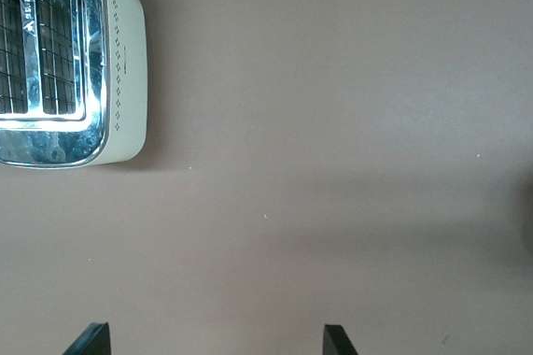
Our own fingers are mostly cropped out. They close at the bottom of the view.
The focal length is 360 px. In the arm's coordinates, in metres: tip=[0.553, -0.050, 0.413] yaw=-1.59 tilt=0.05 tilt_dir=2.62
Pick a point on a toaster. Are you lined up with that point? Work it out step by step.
Toaster: at (54, 50)
Going straight down, the gripper lands at: (239, 214)
Error right in the image ≈ -0.200 m
Error up in the image ≈ 0.210 m
Image right, in the arm's axes = (cos(yaw), sin(yaw)) = (cos(-1.59), sin(-1.59)) = (-0.019, -1.000)
Image up, in the arm's axes = (-sin(yaw), cos(yaw)) = (1.000, -0.019)
Move = error right × image right + error up × image up = -0.200 × (-0.019, -1.000) + 0.210 × (1.000, -0.019) = (0.214, 0.196) m
Target = tip + move = (0.553, -0.050) + (0.214, 0.196) = (0.767, 0.146) m
Length of the move = √(0.214² + 0.196²) = 0.290 m
Lined up (within 0.02 m)? 0.290 ≥ 0.02, so no
